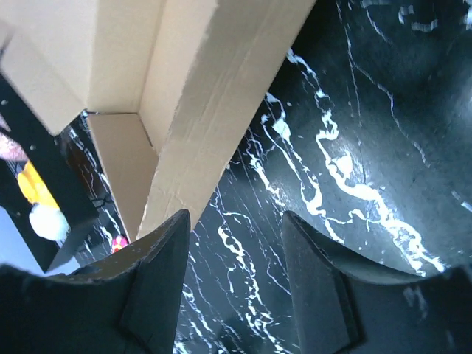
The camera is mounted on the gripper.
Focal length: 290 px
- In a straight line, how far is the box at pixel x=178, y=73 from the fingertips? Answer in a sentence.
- Measured from the fingertips, the box at pixel x=178, y=73 is 210 mm away.
